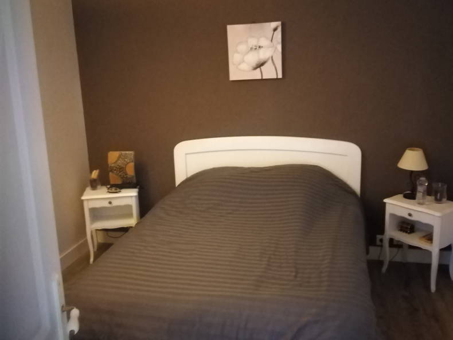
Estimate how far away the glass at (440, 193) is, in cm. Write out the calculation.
Edges: (439, 182), (439, 203)
Real span ≈ 14.5 cm
Span in pixels = 203 - 182 = 21 px
Focal length ≈ 450 px
Depth = focal length × real span / span in pixels = 450 × 14.5 / 21 = 310.7 cm
